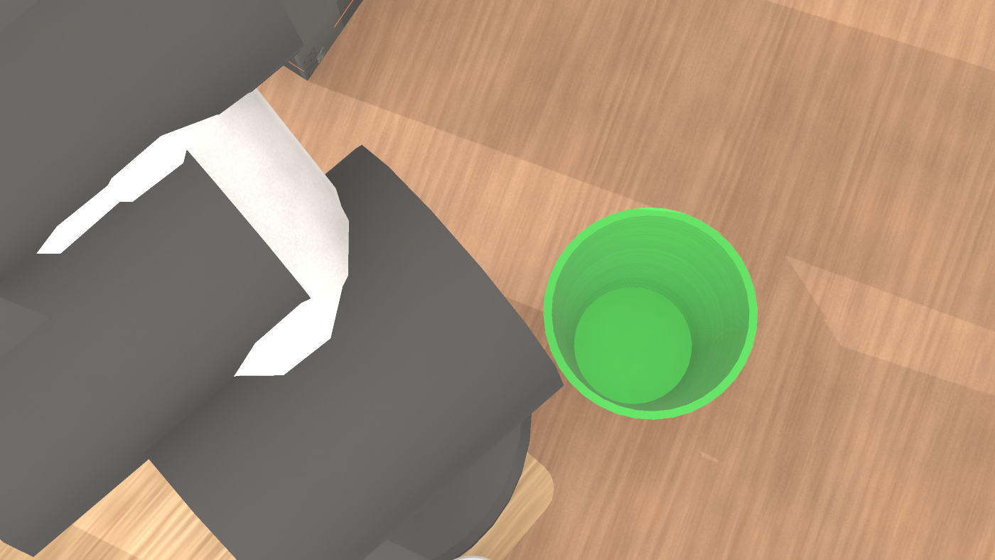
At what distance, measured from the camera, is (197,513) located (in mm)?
588

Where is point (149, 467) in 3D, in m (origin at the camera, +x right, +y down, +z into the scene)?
(-0.142, 0.077, 0.800)

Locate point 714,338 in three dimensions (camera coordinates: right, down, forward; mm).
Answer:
(85, 23, 763)

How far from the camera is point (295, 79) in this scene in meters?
0.827

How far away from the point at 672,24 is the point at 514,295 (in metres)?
0.135

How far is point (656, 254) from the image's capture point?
2.497ft

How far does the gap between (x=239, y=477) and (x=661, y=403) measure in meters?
0.224

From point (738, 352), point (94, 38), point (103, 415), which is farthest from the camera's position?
point (738, 352)

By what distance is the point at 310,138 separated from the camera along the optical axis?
82.3cm

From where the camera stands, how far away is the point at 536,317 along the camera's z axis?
2.659ft

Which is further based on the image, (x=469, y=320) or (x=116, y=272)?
(x=469, y=320)

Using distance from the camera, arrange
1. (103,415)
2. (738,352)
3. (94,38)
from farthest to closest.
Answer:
1. (738,352)
2. (103,415)
3. (94,38)

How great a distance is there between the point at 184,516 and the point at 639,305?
206 mm

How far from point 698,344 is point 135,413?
290 mm

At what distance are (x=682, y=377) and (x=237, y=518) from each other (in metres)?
0.262

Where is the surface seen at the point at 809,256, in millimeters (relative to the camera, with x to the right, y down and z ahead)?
(130, -10, 814)

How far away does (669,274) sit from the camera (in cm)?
77.9

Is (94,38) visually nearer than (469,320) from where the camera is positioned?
Yes

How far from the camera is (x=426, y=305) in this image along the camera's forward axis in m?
0.598

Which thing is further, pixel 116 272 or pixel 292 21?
pixel 292 21

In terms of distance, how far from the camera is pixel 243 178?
22.52 inches

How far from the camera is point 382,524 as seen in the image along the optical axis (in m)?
0.623

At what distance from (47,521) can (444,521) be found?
0.707 ft
